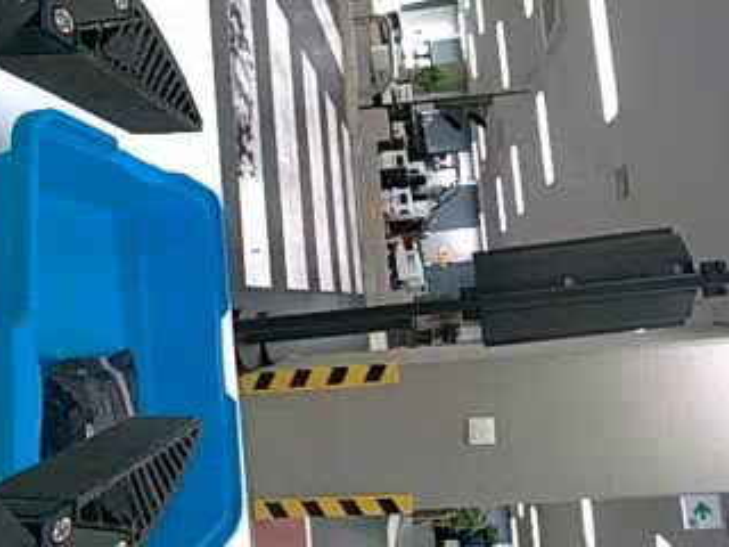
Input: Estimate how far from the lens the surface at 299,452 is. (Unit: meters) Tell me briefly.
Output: Looks like 2.47 metres.
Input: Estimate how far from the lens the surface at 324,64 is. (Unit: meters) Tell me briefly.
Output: Looks like 5.50 metres.
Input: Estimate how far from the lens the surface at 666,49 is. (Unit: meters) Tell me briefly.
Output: Looks like 3.28 metres.
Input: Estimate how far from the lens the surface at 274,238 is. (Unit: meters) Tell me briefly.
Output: Looks like 3.24 metres.
